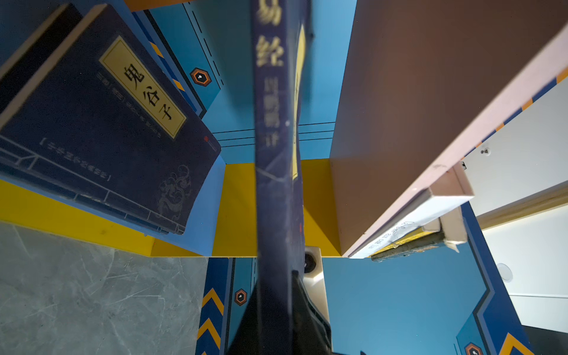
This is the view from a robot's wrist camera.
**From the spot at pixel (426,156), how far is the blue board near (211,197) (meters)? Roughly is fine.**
Approximately 0.37 m

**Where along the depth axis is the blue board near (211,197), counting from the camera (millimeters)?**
Approximately 404 mm

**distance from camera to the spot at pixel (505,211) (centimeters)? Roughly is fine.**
Approximately 164 cm

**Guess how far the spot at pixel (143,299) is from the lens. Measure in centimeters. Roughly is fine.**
Approximately 40 cm

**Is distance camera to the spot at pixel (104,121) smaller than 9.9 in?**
Yes

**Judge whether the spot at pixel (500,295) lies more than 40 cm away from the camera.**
Yes

